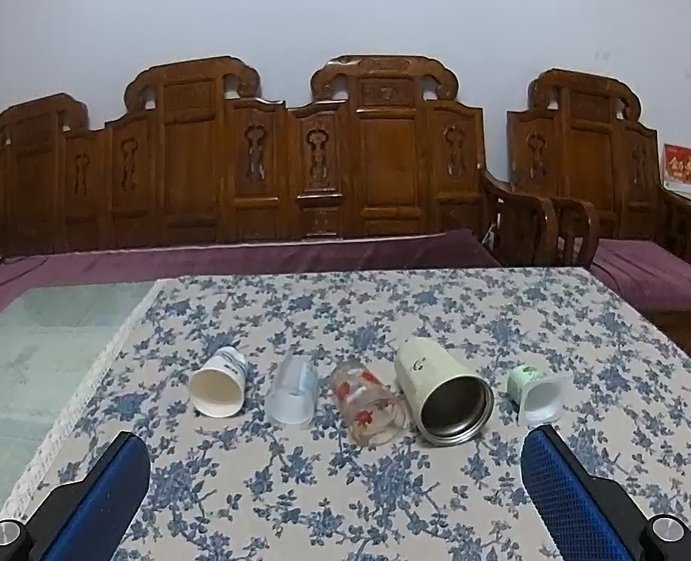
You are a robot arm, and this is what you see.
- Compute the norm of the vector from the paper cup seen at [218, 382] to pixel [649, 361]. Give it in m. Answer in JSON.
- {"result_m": 0.658}
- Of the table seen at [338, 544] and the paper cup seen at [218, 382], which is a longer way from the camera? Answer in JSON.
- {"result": "paper cup"}
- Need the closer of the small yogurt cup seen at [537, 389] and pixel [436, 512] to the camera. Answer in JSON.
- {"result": "pixel [436, 512]"}
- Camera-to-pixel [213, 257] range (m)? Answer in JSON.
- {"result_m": 1.456}
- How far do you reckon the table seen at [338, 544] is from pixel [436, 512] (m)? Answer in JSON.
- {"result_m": 0.102}
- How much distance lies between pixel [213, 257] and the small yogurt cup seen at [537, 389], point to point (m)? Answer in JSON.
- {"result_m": 1.162}
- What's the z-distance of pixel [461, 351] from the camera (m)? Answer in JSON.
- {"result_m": 0.688}
